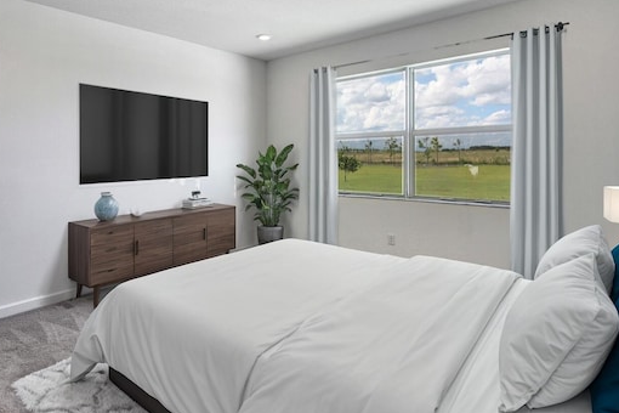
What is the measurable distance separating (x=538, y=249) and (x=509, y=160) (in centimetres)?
84

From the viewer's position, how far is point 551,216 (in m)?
3.40

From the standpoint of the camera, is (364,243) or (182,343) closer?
(182,343)

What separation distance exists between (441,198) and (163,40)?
3.29 m

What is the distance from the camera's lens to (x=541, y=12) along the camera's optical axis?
3385 millimetres

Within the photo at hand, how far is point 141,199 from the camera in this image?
4102 mm

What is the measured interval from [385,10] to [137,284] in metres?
3.03

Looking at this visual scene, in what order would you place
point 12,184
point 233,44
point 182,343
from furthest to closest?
point 233,44, point 12,184, point 182,343

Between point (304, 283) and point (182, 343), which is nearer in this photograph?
point (182, 343)

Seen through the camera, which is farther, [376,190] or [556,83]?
[376,190]

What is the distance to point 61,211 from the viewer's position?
11.6 ft

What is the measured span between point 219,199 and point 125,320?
3023 mm

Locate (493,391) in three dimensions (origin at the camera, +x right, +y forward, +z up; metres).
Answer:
(0.55, 1.28, -0.56)

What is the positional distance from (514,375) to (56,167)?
12.1ft

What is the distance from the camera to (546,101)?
3.40m

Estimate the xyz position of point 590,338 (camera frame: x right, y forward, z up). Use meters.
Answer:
(0.76, 1.16, -0.36)

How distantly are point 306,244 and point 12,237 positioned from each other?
241 cm

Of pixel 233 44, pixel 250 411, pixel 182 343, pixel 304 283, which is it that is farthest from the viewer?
pixel 233 44

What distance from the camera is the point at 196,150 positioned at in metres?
4.59

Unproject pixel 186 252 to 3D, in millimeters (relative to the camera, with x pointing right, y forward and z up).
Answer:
(-1231, 4043, -450)

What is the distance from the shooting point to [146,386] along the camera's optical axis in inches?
71.1

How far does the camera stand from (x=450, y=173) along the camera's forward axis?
13.6ft

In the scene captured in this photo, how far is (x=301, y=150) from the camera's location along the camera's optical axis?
200 inches
